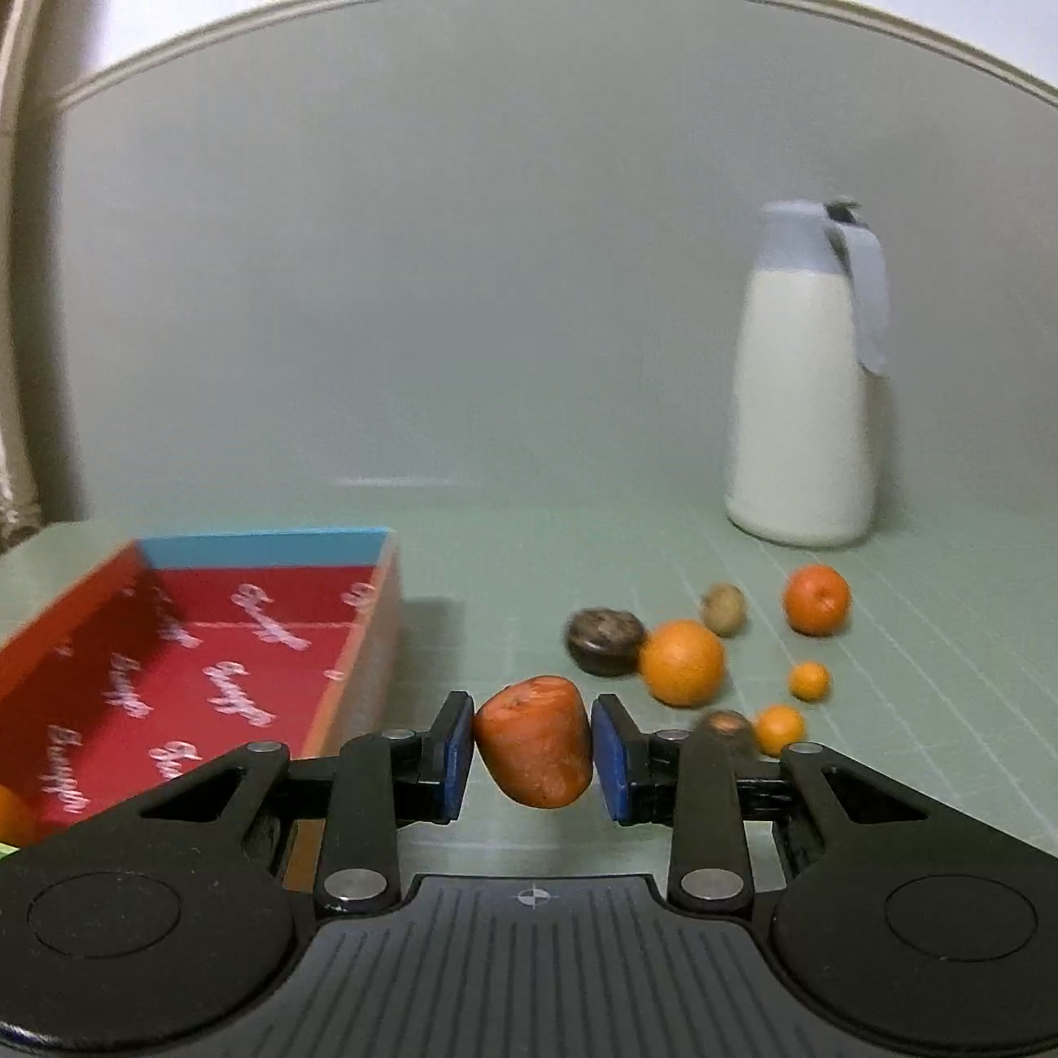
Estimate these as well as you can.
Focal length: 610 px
* **the tangerine at (681, 659) width estimate:** 3.7 cm.
* **closest between the tangerine at (681, 659) and the jug:** The tangerine.
* **depth at the dark brown wrinkled fruit at (605, 640):** 27.4 cm.
